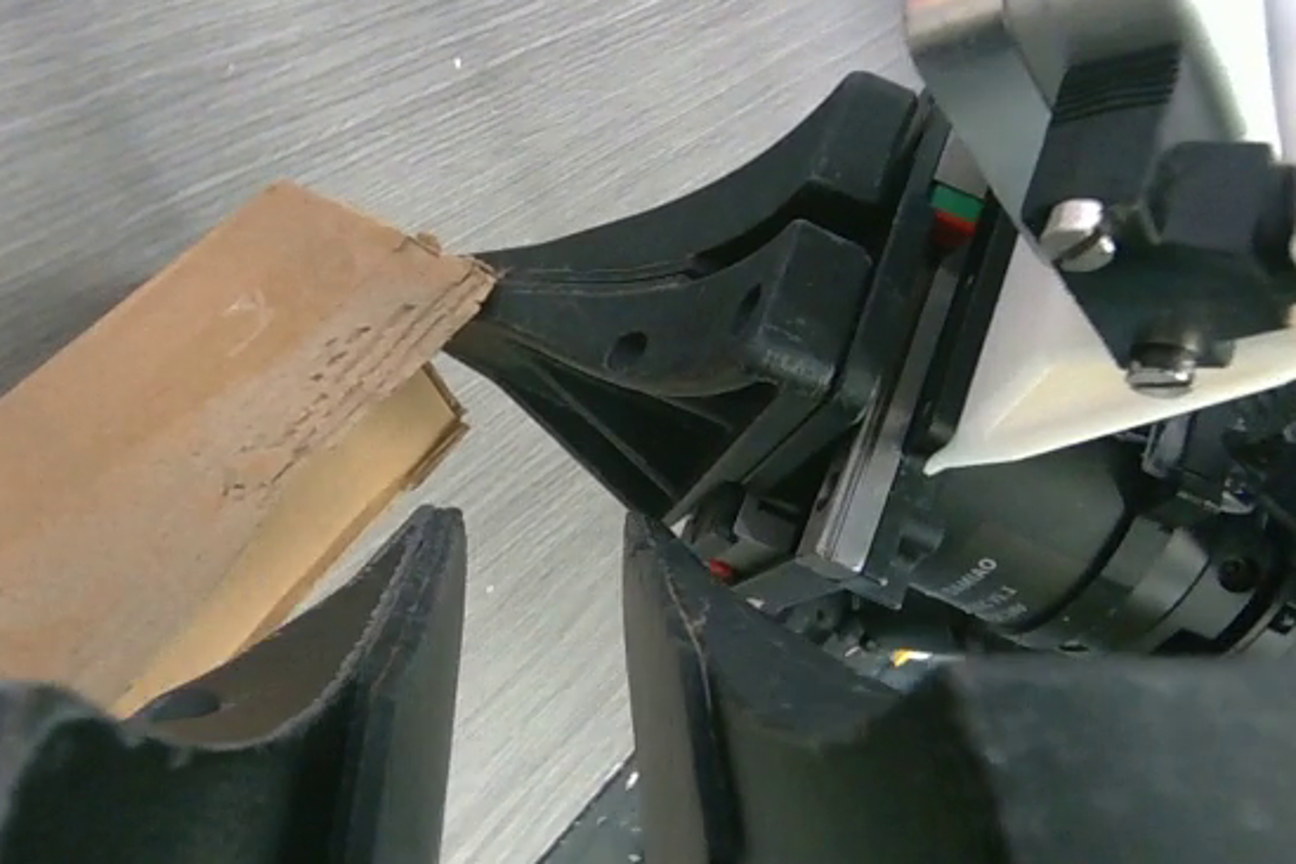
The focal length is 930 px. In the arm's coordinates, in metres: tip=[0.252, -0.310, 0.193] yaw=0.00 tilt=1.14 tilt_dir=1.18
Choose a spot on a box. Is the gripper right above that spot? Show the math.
Box: pixel (142, 508)
Going straight down, the gripper lands at: (174, 535)
Error right in the picture ~ -0.047 m
Error up in the picture ~ 0.004 m
Picture right, in the arm's axes = (cos(yaw), sin(yaw)) = (cos(0.00), sin(0.00)) = (1.000, 0.000)
Picture up, in the arm's axes = (-sin(yaw), cos(yaw)) = (0.000, 1.000)
Move = error right * picture right + error up * picture up = -0.047 * (1.000, 0.000) + 0.004 * (0.000, 1.000) = (-0.047, 0.004) m
New position = tip + move = (0.252, -0.310) + (-0.047, 0.004) = (0.205, -0.306) m
Length of the move = sqrt((-0.047)**2 + 0.004**2) = 0.047 m
Lined up (within 0.02 m)? 0.047 >= 0.02, so no
